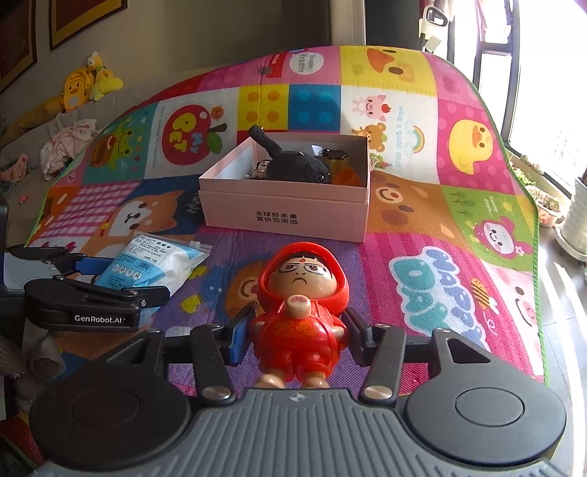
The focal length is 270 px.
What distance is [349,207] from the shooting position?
28.4cm

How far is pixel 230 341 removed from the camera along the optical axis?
9.5 cm

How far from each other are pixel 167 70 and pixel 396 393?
1.571m

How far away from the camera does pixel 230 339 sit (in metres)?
0.096

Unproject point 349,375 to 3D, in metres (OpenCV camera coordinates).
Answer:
(0.039, 0.095, 0.187)

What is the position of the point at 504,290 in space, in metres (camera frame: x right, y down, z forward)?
(0.291, 0.060, 0.301)

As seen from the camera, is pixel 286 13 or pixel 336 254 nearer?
pixel 336 254

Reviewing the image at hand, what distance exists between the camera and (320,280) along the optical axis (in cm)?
13.2

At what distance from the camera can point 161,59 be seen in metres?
1.043

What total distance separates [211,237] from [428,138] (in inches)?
17.67

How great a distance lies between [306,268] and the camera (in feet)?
0.447

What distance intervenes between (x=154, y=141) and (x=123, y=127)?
0.119 meters

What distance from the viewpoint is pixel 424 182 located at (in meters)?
0.483

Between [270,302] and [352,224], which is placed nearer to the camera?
[270,302]

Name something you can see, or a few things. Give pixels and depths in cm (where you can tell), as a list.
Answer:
- packet (154, 264): 23.0 cm
- pink box (286, 213): 30.6 cm
- red hooded doll (301, 294)

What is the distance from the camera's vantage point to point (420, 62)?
45.4 centimetres

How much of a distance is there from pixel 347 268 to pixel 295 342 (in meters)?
0.191

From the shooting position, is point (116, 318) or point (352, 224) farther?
point (352, 224)
